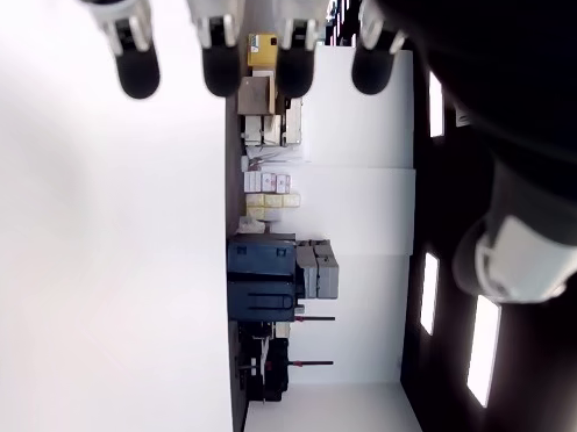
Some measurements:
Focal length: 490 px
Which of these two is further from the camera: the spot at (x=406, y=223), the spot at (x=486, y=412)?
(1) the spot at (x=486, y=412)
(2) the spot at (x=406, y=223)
2
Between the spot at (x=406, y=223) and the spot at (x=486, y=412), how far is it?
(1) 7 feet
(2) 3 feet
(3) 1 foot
1
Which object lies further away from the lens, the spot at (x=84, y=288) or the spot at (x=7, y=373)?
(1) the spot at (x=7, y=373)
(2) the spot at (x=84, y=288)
2
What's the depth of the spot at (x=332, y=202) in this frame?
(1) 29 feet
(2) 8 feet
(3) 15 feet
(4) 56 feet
3
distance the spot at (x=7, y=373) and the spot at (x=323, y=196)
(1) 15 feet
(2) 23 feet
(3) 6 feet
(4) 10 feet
1
